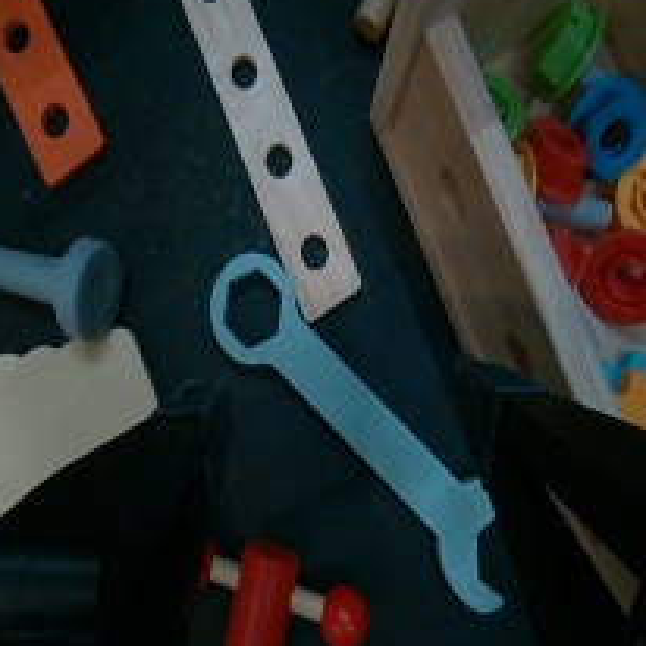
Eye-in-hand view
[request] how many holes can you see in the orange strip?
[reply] you can see two holes in the orange strip.
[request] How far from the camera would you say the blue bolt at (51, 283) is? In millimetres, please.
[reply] 193
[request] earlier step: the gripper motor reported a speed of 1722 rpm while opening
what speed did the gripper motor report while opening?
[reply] it reported 1722 rpm.
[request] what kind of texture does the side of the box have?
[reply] natural wood grain
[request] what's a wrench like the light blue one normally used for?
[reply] it's used for turning nuts and bolts.
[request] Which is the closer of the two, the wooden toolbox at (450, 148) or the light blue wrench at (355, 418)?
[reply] wooden toolbox
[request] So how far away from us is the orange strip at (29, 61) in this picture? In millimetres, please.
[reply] 222
